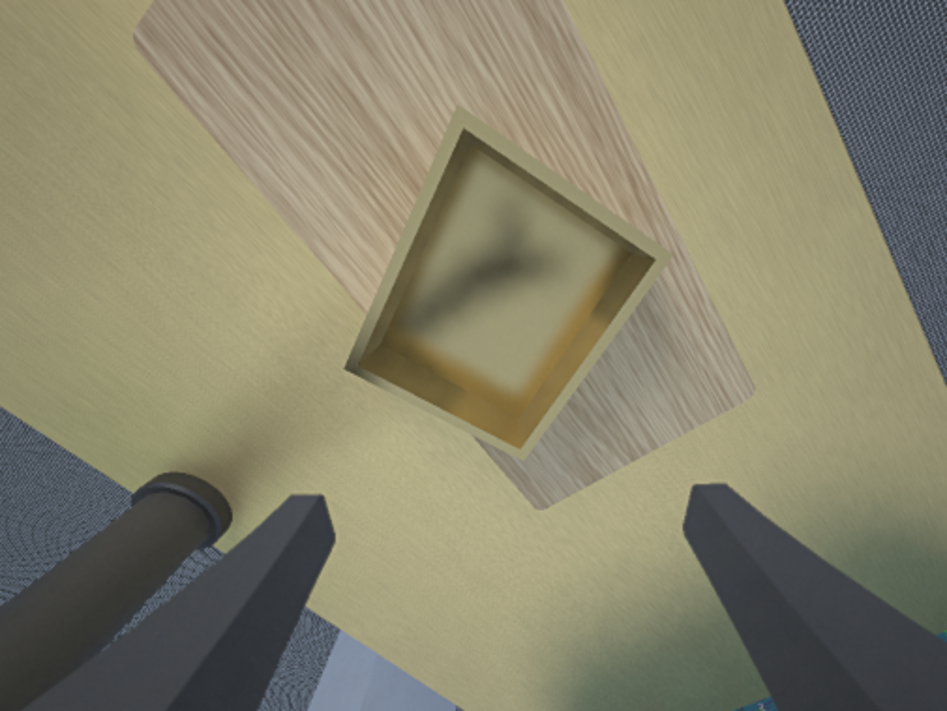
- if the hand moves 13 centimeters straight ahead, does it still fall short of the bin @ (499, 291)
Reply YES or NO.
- YES.
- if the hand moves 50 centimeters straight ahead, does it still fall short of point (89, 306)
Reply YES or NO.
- NO.
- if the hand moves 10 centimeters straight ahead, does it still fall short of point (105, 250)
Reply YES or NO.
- YES.
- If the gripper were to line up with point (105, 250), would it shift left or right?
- Left.
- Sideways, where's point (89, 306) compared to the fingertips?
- 34.5 centimeters to the left.
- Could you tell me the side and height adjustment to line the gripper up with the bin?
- 0.1 centimeters to the left; 1.0 centimeters up.
